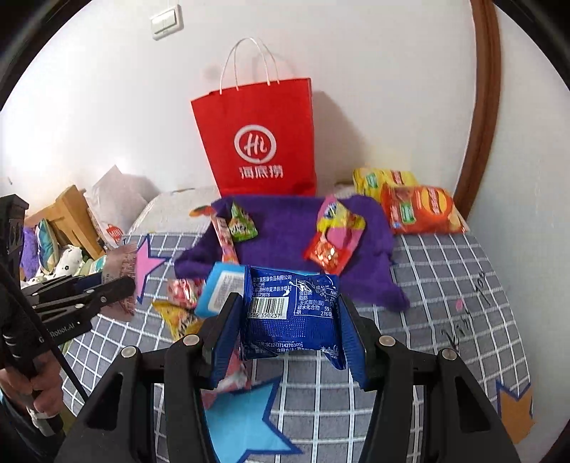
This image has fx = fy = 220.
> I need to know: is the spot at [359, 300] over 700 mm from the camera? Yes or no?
no
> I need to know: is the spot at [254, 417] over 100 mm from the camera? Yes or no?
yes
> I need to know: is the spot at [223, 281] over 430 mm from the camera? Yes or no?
no
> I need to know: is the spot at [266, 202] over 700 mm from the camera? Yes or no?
no
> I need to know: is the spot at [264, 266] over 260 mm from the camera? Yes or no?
yes
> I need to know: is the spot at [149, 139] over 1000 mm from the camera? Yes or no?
no
